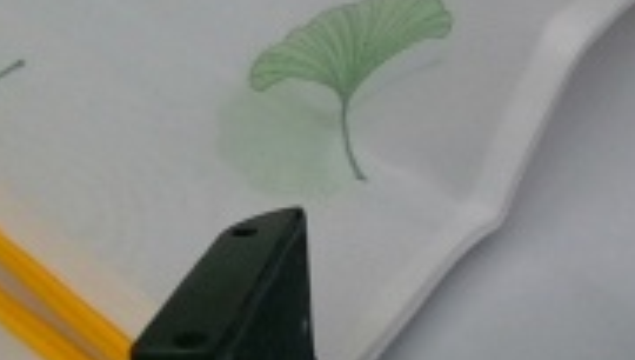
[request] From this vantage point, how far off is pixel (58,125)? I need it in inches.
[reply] 8.2 in from the camera.
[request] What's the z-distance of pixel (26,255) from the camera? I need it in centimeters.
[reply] 18.0 cm.
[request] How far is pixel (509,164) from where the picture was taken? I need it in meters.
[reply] 0.171 m, roughly.
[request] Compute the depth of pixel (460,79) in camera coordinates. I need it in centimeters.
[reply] That's 19.3 cm.
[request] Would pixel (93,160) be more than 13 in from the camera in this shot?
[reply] No
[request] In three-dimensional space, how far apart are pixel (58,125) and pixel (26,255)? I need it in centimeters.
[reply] About 4.1 cm, straight-line.
